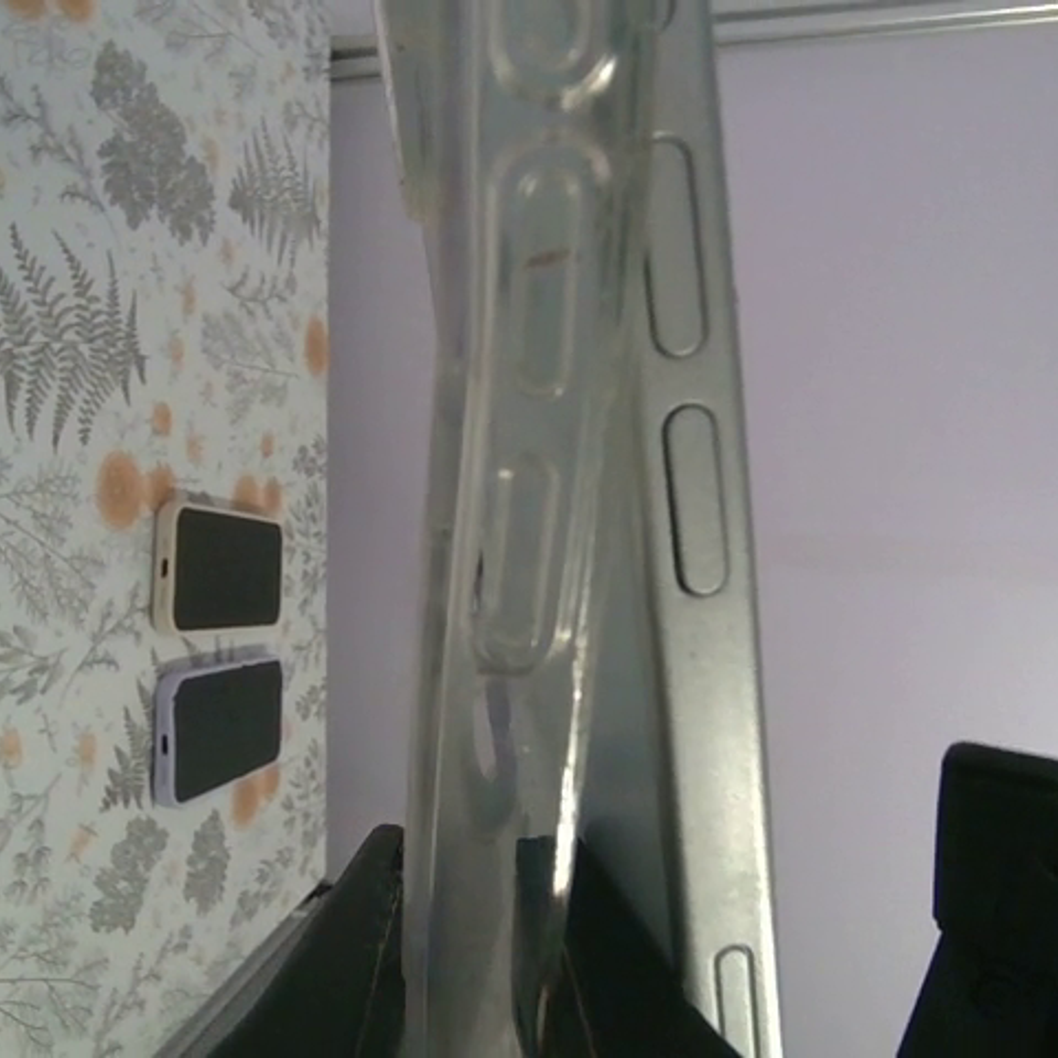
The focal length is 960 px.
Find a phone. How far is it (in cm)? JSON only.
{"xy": [217, 704], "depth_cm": 57.6}
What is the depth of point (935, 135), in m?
0.720
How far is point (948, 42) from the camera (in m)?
0.715
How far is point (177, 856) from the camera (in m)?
0.555
